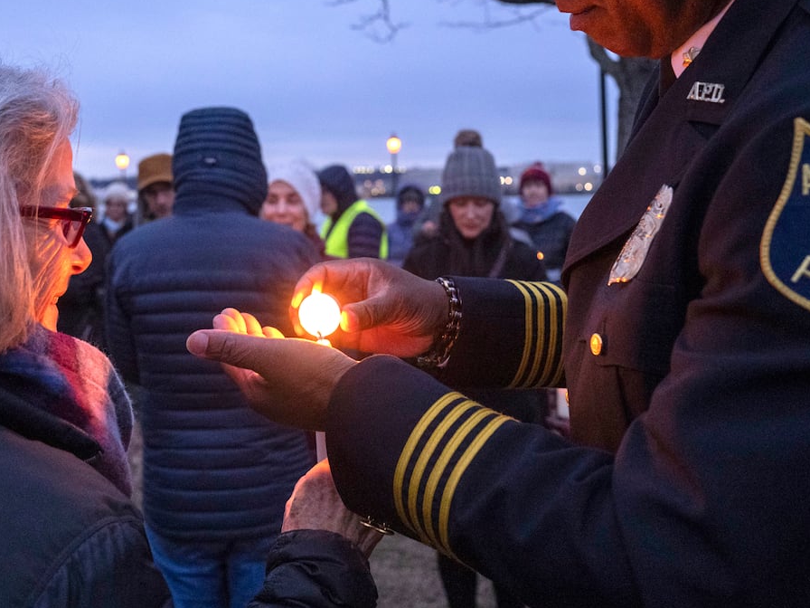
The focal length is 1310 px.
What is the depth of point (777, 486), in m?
0.809
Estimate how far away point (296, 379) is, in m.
1.064
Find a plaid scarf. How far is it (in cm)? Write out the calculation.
Pixel: (71, 393)
Edge pixels: (21, 344), (129, 464)
Span in pixels = √((129 − 21)² + (464 − 344)²) = 161 px
True span ≈ 14.1 cm
Depth = focal length × true span ÷ span in pixels = 1310 × 14.1 ÷ 161 = 114.7 cm
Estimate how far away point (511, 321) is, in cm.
135.2
